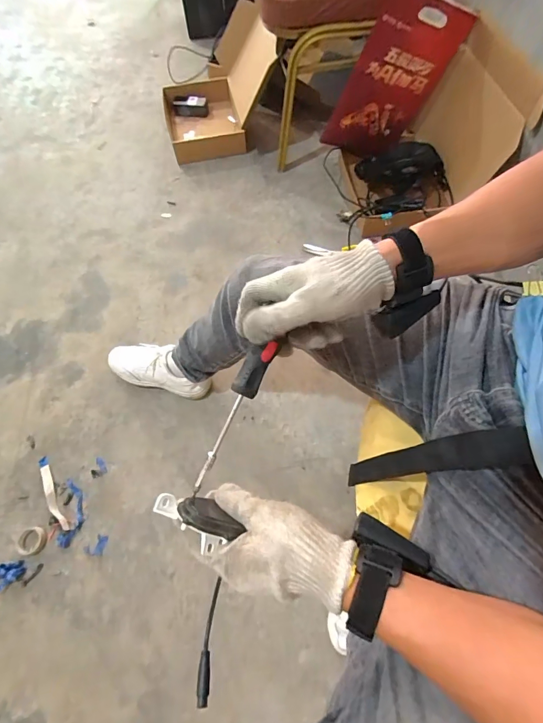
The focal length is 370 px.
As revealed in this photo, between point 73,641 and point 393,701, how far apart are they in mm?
683

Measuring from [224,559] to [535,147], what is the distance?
3.510ft

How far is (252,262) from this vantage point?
552 mm

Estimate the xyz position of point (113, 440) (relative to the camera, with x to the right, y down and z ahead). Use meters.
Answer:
(-0.375, 0.184, 0.878)

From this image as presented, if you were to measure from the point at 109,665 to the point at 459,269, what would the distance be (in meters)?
0.88

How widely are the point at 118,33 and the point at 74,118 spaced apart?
0.62 metres

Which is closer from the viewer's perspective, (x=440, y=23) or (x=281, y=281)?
(x=281, y=281)

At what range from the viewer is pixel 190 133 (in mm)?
1371

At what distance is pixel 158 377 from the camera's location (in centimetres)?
87.0

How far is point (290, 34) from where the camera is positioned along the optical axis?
0.97 metres

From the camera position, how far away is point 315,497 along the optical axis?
836 millimetres

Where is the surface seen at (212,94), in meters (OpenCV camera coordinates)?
(-0.241, -1.081, 1.442)

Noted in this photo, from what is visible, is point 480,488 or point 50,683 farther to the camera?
point 50,683

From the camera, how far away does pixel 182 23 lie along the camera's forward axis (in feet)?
5.96

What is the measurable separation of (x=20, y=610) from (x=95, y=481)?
0.25 meters

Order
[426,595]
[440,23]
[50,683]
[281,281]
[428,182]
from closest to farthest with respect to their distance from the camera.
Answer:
1. [426,595]
2. [281,281]
3. [50,683]
4. [440,23]
5. [428,182]

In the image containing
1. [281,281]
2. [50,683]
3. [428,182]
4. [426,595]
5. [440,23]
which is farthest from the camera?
[428,182]

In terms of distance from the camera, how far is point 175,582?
0.74 m

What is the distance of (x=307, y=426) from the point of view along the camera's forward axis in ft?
2.91

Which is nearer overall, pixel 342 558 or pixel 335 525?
pixel 342 558

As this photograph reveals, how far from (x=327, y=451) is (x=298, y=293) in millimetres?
600

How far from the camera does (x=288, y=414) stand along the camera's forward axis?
89.5 cm

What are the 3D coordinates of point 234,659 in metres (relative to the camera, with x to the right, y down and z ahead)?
(-0.068, 0.536, 0.684)
